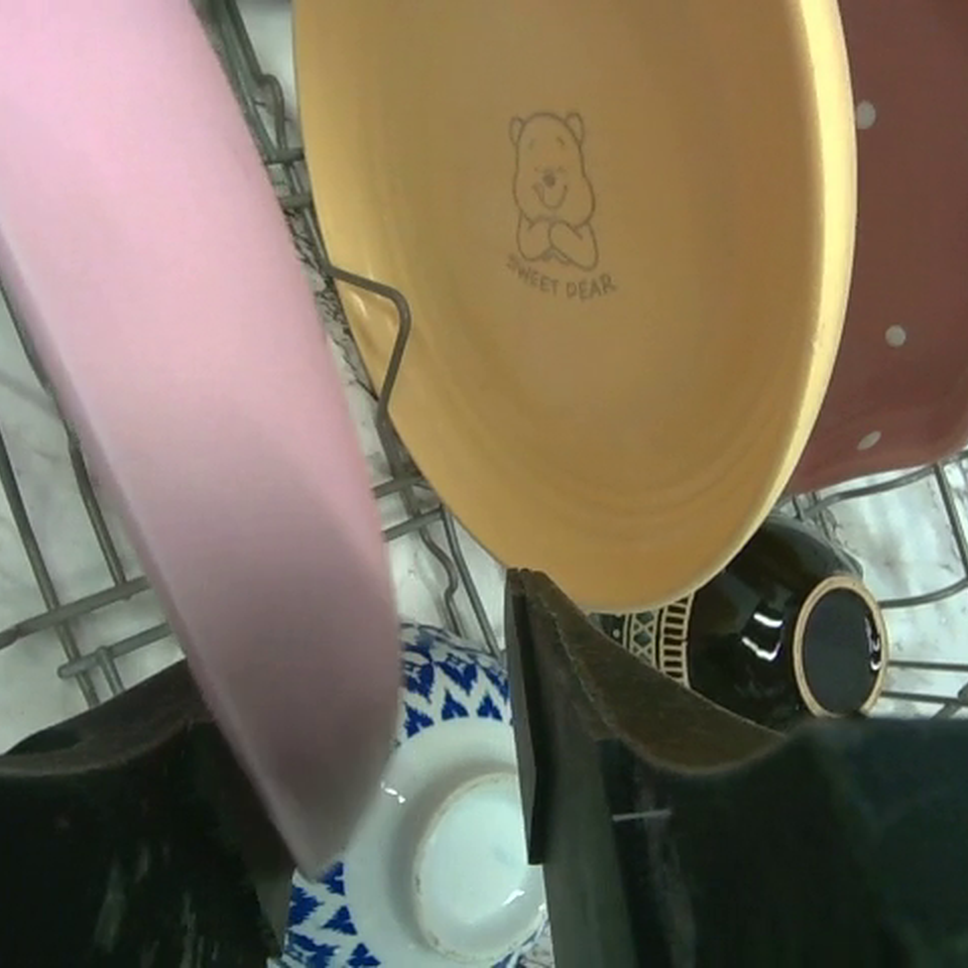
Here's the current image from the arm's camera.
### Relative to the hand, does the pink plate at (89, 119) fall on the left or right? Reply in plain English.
From what I can see, left.

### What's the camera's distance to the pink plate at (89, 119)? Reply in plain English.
Somewhere near 6.7 centimetres.

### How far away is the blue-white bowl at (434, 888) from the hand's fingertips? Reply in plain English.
Close to 9.9 centimetres.

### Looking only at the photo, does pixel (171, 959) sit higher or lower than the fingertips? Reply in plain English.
In the photo, pixel (171, 959) appears lower than the fingertips.

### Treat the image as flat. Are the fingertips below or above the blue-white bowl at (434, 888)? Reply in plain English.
In the image, the fingertips are above the blue-white bowl at (434, 888).

